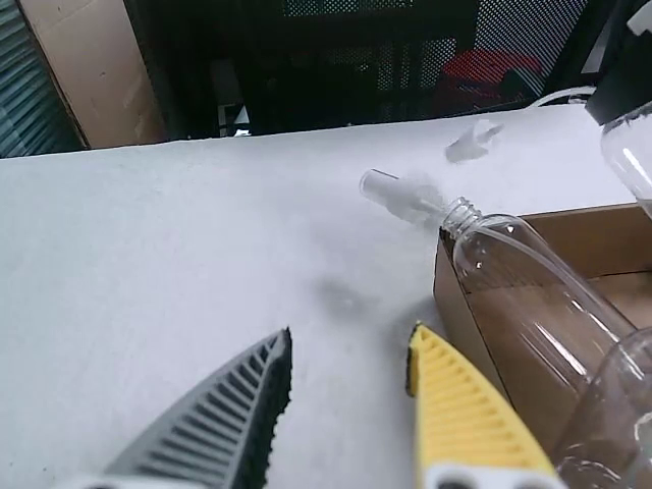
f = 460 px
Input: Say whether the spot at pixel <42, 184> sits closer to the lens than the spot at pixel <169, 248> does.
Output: no
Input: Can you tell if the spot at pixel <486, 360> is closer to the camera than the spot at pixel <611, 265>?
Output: yes
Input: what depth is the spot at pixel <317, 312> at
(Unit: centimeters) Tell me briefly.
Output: 28.5 centimeters, roughly.
